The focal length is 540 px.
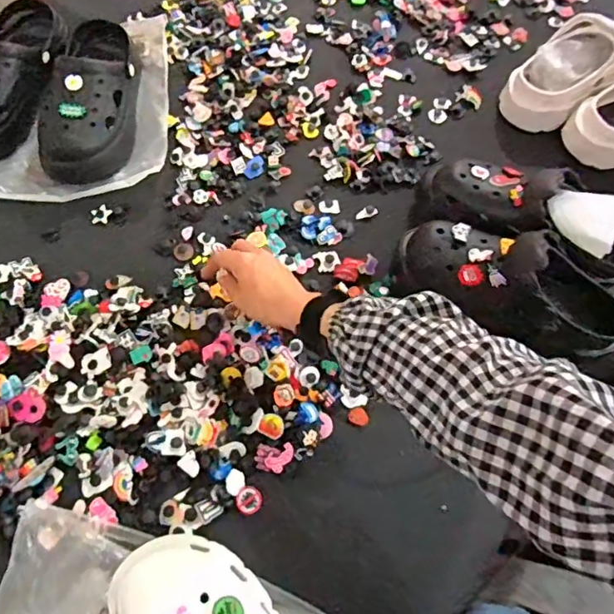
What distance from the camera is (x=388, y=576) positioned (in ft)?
1.778

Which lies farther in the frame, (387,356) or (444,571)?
(444,571)

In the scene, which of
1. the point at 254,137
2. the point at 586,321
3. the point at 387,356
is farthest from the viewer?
the point at 254,137

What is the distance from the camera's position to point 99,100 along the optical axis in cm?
65.1

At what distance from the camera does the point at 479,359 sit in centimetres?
36.6

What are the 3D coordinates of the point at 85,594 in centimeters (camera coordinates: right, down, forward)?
(-19.9, 25.3, 49.2)

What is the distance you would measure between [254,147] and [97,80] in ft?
0.730

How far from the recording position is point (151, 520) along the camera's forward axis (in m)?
0.529

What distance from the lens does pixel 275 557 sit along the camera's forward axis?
53.5 cm

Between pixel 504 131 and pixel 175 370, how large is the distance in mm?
589

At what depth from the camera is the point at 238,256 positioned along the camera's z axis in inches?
21.76

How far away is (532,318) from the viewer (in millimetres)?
585

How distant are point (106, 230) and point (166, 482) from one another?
1.041 ft

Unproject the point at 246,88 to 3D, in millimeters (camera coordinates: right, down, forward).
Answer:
(-92, -331, 777)

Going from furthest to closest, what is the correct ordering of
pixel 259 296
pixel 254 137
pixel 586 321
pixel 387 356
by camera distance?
pixel 254 137, pixel 586 321, pixel 259 296, pixel 387 356

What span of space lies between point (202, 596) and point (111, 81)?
594mm

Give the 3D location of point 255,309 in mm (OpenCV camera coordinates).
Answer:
(-52, 0, 535)

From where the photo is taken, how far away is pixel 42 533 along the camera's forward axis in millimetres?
510

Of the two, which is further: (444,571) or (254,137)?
(254,137)

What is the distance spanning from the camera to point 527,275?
57.5 centimetres

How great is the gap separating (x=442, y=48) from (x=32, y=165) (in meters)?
0.653

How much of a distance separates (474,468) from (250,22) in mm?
774

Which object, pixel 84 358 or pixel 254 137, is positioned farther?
pixel 254 137
